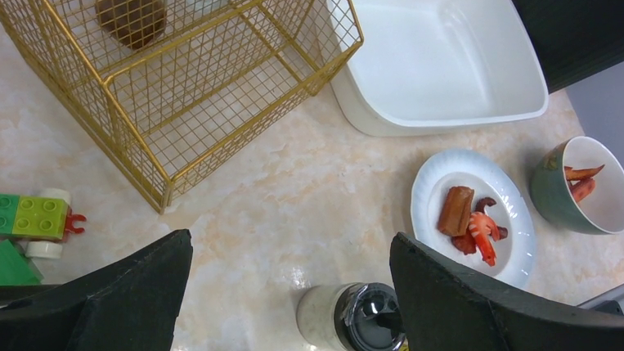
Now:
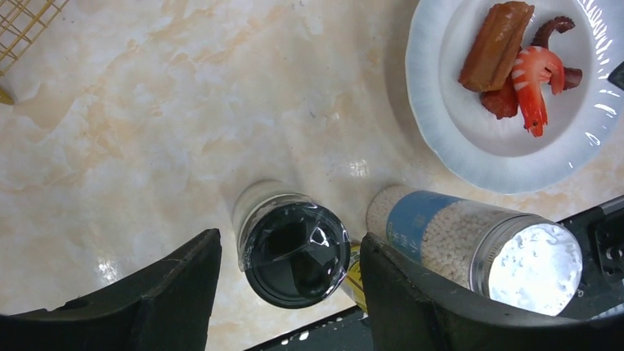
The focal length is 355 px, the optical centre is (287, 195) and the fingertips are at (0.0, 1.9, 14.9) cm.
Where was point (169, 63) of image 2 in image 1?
[263, 200]
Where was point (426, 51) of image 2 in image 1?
[421, 208]
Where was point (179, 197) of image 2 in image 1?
[260, 293]
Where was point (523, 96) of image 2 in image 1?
[478, 239]
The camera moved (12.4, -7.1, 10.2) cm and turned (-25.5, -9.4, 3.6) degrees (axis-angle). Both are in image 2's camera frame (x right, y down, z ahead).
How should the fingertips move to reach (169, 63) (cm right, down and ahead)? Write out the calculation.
Match in image 1: (263, 200)
Lens distortion: small
Corrected for the turn = (263, 200) rotated by (25.5, 9.4, -3.6) degrees = (318, 31)
Disparity in x = 318 - 169 = 149 px
Pixels from centre = 318 - 287 = 31 px
Depth = (focal length · move right - pixels from centre · move ahead) / disparity = (355 · 12.4 - 31 · 10.2) / 149 = (4402 - 316.2) / 149 = 4085.8 / 149 = 27.4 cm
Right of the camera = (x - centre x) · depth / focal length = (169 - 287) · 27.4 / 355 = -9.1 cm
Down from the camera = (y - centre y) · depth / focal length = (63 - 195) · 27.4 / 355 = -10.2 cm
Offset = (right, down, depth) - fingertips = (-9.1, -10.2, 27.4) - (0.0, 1.9, 14.9) = (-9.1, -12.1, 12.5) cm
Would closing now pinch that exact spot? no
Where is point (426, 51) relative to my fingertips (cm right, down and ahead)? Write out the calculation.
Match in image 1: (421, 208)
Lens distortion: small
Corrected for the turn = (421, 208) rotated by (25.5, 9.4, -3.6) degrees = (506, 22)
Disparity in x = 506 - 426 = 80 px
Pixels from centre = 506 - 287 = 219 px
Depth = (focal length · move right - pixels from centre · move ahead) / disparity = (355 · 12.4 - 219 · 10.2) / 80 = (4402 - 2233.8) / 80 = 2168.2 / 80 = 27.1 cm
Right of the camera ≈ 10.8 cm
Down from the camera ≈ -11.1 cm
Offset = (right, down, depth) - fingertips = (10.8, -11.1, 27.1) - (0.0, 1.9, 14.9) = (10.8, -13.0, 12.2) cm
Would closing now pinch that exact spot? no
